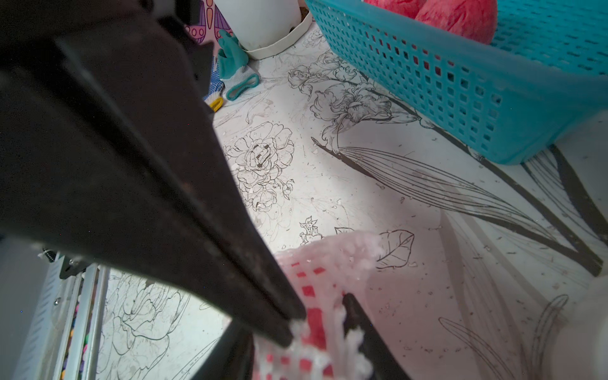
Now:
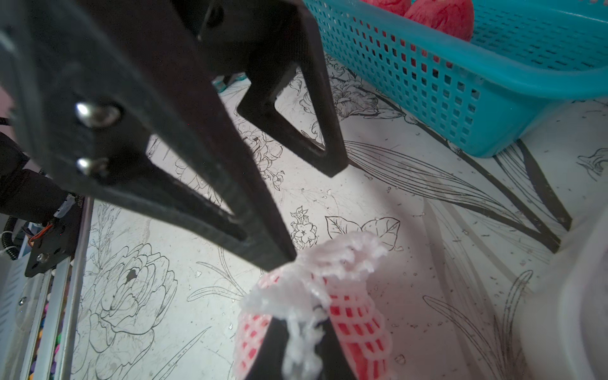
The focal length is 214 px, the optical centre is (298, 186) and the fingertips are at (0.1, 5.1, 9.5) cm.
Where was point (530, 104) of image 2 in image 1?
[562, 109]
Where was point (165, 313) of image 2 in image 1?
[179, 321]
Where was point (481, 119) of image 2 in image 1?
[504, 125]
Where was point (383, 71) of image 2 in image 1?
[395, 74]
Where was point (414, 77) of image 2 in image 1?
[428, 81]
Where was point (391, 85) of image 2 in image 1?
[404, 89]
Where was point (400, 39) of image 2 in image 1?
[410, 42]
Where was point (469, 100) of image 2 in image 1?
[489, 105]
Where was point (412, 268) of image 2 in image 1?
[427, 286]
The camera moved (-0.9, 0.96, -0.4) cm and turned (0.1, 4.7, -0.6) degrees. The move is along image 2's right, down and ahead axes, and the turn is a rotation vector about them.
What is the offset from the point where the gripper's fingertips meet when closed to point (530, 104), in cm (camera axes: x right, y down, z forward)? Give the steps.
Match in image 1: (562, 109)
Lens distortion: small
Corrected for the turn = (562, 109) rotated by (-0.1, -4.7, 0.6) degrees = (522, 119)
Parallax in y = 119 - 104 = 15 px
Pixels from centre = 119 - 186 = -67 px
Depth = (focal length · move down - pixels from centre · move ahead) / parallax = (214 · 0.96 - (-67) · (-0.4)) / 15 = (205.44 - 26.8) / 15 = 178.64 / 15 = 11.9 cm
Right of the camera ≈ 12.9 cm
Down from the camera ≈ -4.3 cm
Offset = (right, down, depth) - fingertips = (12.9, -4.3, 11.9) - (0.1, 5.1, 9.5) = (12.8, -9.4, 2.4) cm
Between the fingers? no
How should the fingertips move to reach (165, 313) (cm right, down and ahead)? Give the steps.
Match in image 1: (179, 321)
Lens distortion: small, but non-square pixels can throw off triangulation
Depth ≈ 21.2 cm
Right of the camera ≈ -13.2 cm
Down from the camera ≈ 11.8 cm
Offset = (right, down, depth) - fingertips = (-13.2, 11.8, 21.2) - (0.1, 5.1, 9.5) = (-13.3, 6.7, 11.7) cm
Between the fingers? no
